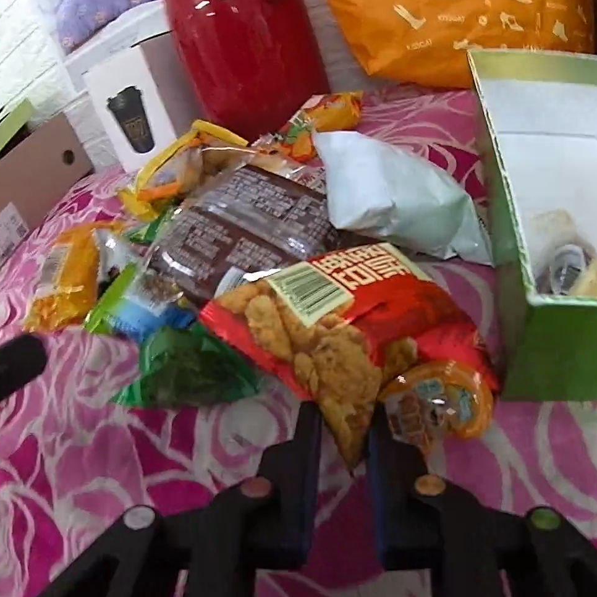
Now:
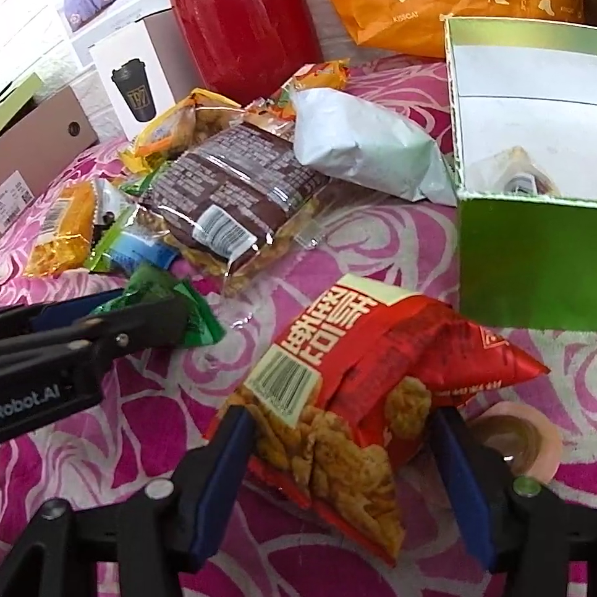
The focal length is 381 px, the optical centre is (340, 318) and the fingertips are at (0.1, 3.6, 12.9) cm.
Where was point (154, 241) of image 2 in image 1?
[165, 303]
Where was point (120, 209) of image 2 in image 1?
[126, 263]
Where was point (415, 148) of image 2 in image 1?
[451, 205]
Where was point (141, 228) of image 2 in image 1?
[150, 292]
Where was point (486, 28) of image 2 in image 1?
[510, 62]
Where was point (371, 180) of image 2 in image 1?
[404, 239]
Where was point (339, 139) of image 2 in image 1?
[375, 198]
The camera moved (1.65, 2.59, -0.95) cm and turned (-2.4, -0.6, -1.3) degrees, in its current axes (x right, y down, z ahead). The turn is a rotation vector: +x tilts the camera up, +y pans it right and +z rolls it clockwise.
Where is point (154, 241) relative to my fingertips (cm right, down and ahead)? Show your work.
Same point in image 1: (165, 303)
Lens distortion: too large to triangulate
Depth by eye ≈ 19.3 cm
Right of the camera ≈ -10.5 cm
Down from the camera ≈ -4.3 cm
Offset = (right, down, depth) − fingertips = (-10.5, -4.3, 19.3) − (0.1, 3.6, 12.9) = (-10.6, -7.9, 6.4) cm
Between the fingers? no
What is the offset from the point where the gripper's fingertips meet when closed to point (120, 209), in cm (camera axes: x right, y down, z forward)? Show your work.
Same point in image 1: (126, 263)
Lens distortion: too large to triangulate
Depth by eye ≈ 20.8 cm
Right of the camera ≈ -14.1 cm
Down from the camera ≈ -7.0 cm
Offset = (right, down, depth) − fingertips = (-14.1, -7.0, 20.8) − (0.1, 3.6, 12.9) = (-14.2, -10.6, 7.9) cm
Between the fingers? no
